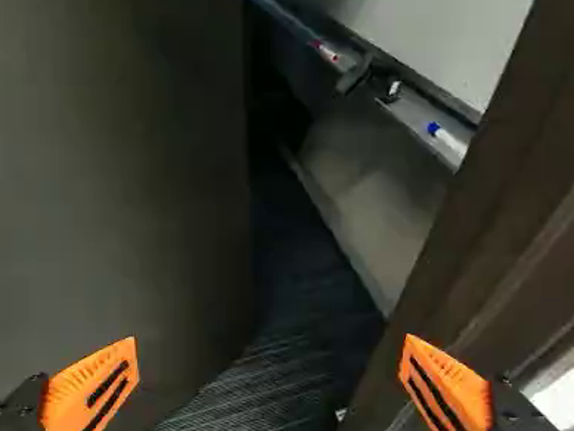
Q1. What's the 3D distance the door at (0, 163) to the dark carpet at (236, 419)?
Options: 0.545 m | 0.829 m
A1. 0.829 m

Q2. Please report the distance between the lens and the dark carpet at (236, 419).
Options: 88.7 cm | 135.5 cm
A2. 88.7 cm

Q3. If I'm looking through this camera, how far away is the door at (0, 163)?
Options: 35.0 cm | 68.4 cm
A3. 35.0 cm

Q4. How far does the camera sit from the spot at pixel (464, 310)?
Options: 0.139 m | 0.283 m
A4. 0.283 m

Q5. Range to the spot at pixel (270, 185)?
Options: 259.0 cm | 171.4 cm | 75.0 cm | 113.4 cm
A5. 171.4 cm

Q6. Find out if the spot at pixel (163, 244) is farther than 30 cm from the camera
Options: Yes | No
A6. Yes

